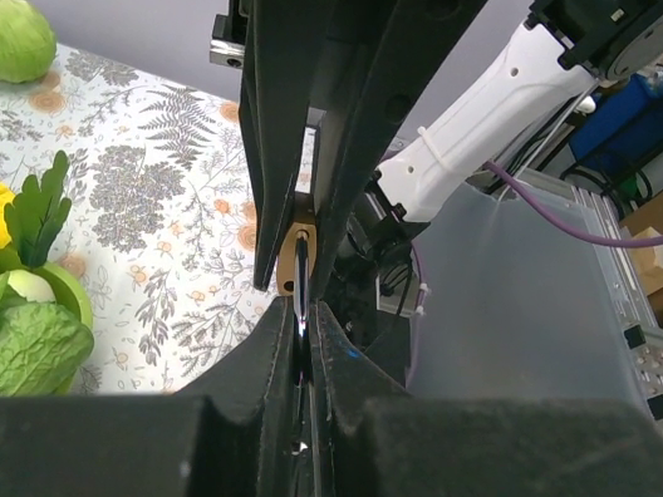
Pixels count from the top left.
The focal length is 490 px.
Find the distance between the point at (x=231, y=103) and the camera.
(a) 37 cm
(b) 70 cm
(b)
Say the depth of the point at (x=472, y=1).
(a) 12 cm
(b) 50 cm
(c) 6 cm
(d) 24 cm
(a)
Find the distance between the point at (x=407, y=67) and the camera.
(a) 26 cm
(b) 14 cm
(b)
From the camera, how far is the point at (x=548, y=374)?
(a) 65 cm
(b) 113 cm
(a)
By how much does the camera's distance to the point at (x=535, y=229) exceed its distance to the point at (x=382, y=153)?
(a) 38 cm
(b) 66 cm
(b)
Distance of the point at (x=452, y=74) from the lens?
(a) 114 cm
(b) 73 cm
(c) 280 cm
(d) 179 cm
(b)
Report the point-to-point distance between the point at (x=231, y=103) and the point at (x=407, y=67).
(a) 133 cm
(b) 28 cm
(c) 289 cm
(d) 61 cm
(d)
